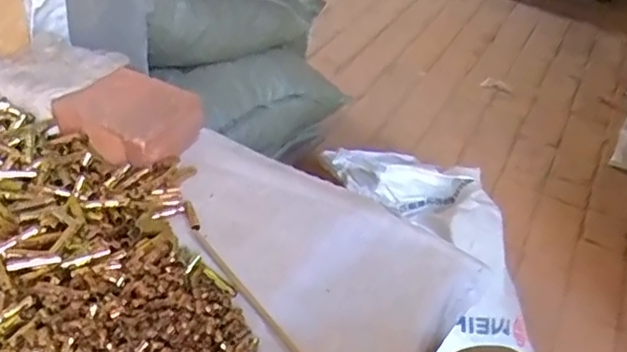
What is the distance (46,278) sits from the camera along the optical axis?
464 millimetres

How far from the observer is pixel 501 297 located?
3.304 ft

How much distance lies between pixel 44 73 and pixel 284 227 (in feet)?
1.048

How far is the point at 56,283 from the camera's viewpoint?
1.511 ft

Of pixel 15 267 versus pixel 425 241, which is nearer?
pixel 15 267

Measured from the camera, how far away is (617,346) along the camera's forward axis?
124.6cm

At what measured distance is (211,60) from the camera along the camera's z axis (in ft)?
3.366

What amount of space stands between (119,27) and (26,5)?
0.173 metres

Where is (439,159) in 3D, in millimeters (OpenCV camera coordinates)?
(362, -47, 1708)

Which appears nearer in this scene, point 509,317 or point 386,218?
point 386,218

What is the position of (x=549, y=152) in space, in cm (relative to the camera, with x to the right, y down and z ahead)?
(66.3, -6.6, 167.3)

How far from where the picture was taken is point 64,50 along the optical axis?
0.678 meters

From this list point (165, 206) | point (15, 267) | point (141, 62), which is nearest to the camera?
point (15, 267)

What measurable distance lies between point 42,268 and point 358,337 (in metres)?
0.263

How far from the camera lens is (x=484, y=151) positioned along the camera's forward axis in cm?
158.3

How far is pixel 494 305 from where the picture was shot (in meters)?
0.989

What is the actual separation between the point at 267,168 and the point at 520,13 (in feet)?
5.580

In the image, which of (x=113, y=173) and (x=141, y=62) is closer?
(x=113, y=173)

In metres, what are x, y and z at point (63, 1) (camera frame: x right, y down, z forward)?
(-0.309, -0.216, 0.738)

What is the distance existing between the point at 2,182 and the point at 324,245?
12.20 inches

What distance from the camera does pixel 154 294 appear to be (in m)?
0.472

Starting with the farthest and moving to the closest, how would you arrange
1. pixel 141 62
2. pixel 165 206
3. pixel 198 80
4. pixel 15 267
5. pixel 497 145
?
1. pixel 497 145
2. pixel 198 80
3. pixel 141 62
4. pixel 165 206
5. pixel 15 267

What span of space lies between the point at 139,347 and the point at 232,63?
2.323 ft
